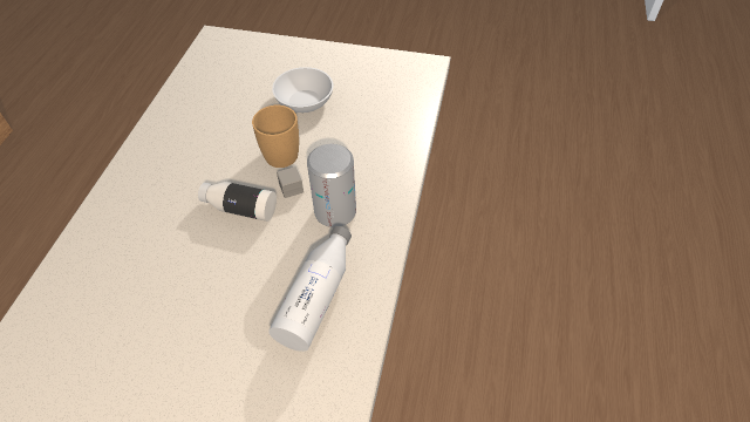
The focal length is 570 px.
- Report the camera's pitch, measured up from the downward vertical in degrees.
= 38
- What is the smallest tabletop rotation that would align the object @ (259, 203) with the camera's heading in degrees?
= 74
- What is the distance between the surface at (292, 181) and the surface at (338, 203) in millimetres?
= 106
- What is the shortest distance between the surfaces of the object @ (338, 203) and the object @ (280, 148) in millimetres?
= 87
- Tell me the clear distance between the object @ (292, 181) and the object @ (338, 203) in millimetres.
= 33
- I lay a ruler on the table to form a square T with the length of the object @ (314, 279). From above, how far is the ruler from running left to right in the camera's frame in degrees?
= 21
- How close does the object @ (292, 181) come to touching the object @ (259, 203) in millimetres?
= 15
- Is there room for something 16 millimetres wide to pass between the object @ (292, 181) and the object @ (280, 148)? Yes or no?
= yes
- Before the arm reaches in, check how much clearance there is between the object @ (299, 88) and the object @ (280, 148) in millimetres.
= 50
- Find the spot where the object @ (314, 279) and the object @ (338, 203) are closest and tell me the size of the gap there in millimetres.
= 22
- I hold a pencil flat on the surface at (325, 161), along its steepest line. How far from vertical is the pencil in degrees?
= 90
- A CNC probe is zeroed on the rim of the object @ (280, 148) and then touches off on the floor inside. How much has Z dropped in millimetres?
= 80
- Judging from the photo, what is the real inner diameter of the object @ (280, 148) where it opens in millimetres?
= 66
